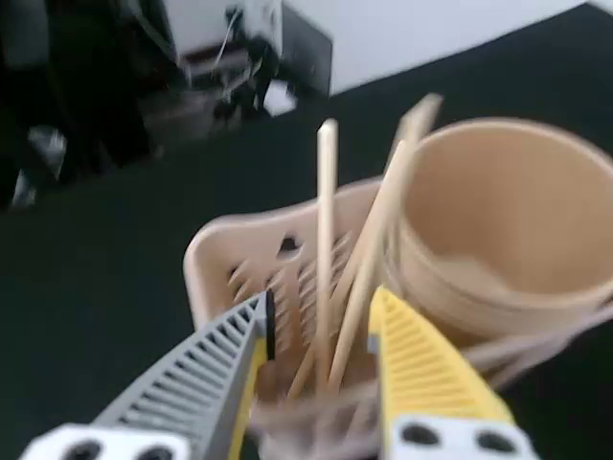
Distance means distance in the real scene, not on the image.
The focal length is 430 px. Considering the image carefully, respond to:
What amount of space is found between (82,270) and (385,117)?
321 mm

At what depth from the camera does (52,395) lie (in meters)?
0.285

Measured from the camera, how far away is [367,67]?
3.723ft

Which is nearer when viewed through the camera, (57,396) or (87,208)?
(57,396)

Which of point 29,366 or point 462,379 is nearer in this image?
point 462,379

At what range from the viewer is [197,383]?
0.289 feet

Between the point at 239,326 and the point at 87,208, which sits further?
the point at 87,208

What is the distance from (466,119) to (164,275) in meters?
0.336

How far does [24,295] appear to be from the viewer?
332mm

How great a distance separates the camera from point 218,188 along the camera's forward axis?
15.67 inches

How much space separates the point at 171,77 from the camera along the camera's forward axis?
1.817 meters

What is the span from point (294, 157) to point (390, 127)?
0.349ft

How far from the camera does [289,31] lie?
143.8cm

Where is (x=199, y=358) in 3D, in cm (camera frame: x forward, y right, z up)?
(9.6, -2.1, -2.9)

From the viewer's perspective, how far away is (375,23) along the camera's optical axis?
1.027 metres

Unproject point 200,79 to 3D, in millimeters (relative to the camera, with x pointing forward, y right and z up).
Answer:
(1805, -393, 603)

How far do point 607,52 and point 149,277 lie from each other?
58.0cm
